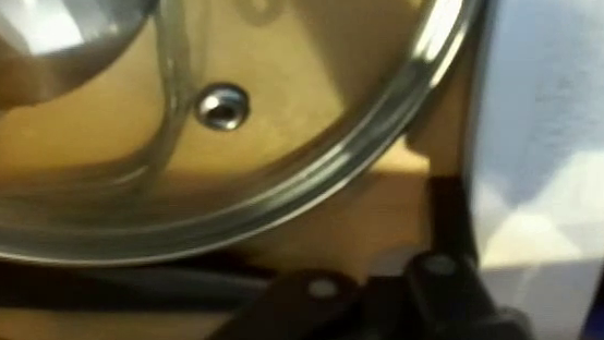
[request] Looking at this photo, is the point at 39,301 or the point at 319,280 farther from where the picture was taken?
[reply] the point at 39,301
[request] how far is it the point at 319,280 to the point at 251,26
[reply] 58 millimetres
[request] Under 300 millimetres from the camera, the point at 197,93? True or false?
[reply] true
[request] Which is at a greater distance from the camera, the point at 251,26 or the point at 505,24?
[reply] the point at 251,26
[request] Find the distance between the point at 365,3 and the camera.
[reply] 151 millimetres
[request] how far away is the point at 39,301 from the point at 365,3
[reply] 107 millimetres
